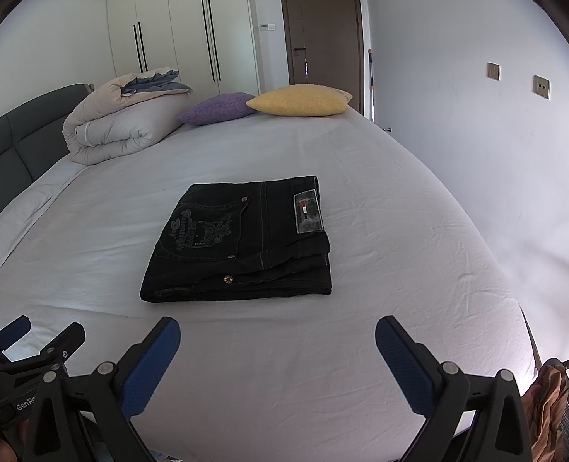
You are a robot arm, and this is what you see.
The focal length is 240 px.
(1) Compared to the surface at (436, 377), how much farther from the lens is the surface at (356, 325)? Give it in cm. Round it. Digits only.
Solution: 16
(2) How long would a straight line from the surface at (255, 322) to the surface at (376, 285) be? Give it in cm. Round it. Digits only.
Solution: 15
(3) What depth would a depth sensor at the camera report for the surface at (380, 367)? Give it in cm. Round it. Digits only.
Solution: 19
